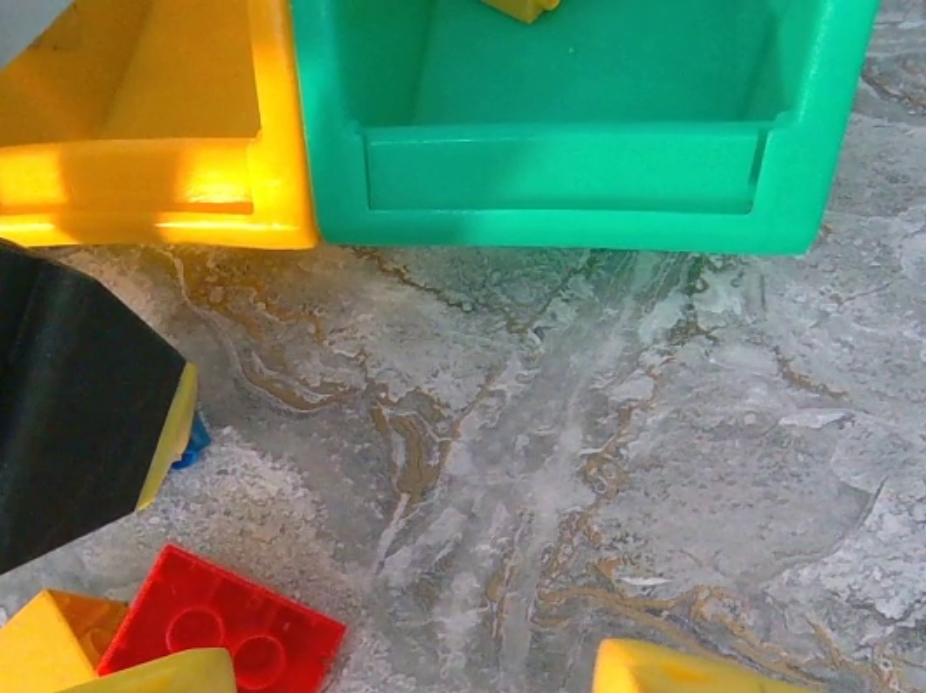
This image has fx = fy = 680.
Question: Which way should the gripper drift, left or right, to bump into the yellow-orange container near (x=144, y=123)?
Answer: left

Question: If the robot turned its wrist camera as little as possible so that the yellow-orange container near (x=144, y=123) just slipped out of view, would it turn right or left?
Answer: right

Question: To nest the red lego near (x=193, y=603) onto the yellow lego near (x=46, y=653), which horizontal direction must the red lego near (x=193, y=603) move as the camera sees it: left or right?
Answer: left

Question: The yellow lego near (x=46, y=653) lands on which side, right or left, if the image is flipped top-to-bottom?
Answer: left

